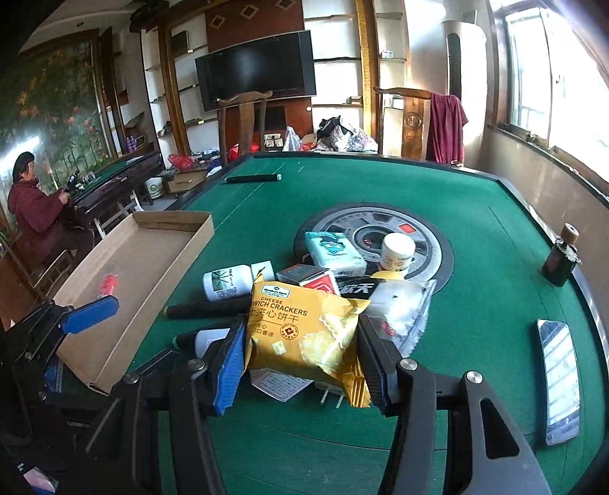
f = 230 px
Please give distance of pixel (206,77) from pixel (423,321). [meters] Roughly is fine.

2.7

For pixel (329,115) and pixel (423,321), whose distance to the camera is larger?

pixel (329,115)

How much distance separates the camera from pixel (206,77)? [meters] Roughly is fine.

1.7

